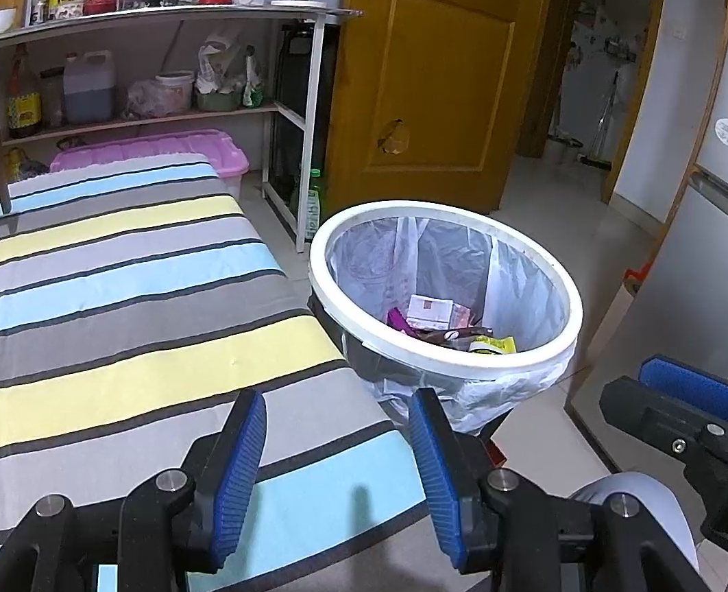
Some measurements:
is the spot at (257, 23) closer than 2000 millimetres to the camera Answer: Yes.
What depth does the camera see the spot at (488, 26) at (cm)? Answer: About 120.4 centimetres.
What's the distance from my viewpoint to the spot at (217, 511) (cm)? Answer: The depth is 7.2 centimetres.
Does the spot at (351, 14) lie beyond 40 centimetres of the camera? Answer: Yes.
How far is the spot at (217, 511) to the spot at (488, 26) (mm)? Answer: About 1567 millimetres.
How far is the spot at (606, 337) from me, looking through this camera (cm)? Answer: The camera is 102.0 centimetres from the spot at (606, 337).
